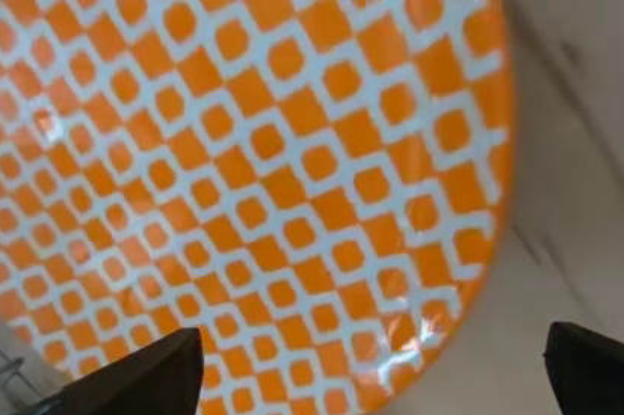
Moving the gripper left: does that take it away from the orange patterned plate at pixel (213,165)?
(1) No
(2) Yes
1
Will moving the gripper forward by 4 centimetres overshoot the orange patterned plate at pixel (213,165) at the fingertips?
(1) No
(2) Yes
1
